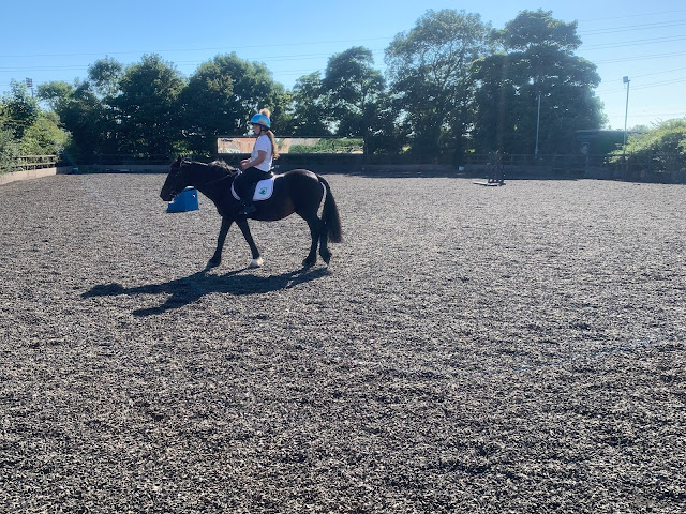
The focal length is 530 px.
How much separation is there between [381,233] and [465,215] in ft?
11.6

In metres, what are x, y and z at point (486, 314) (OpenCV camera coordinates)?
(1.50, 0.60, 5.52)

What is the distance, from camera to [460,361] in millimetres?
4301

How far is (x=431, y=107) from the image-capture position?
42.8m

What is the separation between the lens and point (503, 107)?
1566 inches

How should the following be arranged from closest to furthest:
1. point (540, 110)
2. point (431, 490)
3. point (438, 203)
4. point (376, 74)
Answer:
1. point (431, 490)
2. point (438, 203)
3. point (540, 110)
4. point (376, 74)

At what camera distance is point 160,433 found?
127 inches

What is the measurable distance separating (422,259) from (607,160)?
1212 inches

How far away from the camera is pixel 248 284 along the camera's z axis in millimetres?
6762

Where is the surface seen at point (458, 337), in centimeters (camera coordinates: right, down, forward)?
(106, 74, 483)

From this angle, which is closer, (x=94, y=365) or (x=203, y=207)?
(x=94, y=365)

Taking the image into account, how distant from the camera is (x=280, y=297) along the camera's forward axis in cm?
617

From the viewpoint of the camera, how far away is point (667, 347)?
4574 millimetres

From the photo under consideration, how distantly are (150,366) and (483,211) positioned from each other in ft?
37.5

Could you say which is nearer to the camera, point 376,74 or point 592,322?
point 592,322

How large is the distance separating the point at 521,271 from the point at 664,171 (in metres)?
26.8

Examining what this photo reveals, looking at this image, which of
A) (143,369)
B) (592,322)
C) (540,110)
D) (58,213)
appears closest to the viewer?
(143,369)

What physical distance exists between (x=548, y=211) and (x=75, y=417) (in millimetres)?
13165

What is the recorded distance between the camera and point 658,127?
3344 cm

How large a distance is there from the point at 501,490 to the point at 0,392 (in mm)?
3445

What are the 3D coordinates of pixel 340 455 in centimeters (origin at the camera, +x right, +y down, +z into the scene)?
(-2, 114, 300)

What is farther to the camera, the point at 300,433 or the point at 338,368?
the point at 338,368

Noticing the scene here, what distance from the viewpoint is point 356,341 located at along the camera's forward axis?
4.76m
